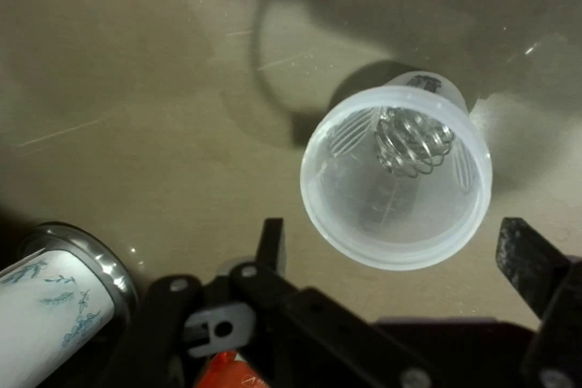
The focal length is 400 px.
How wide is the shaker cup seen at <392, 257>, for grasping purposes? Approximately 9.3 centimeters.
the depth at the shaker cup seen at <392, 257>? Approximately 20.8 centimeters.
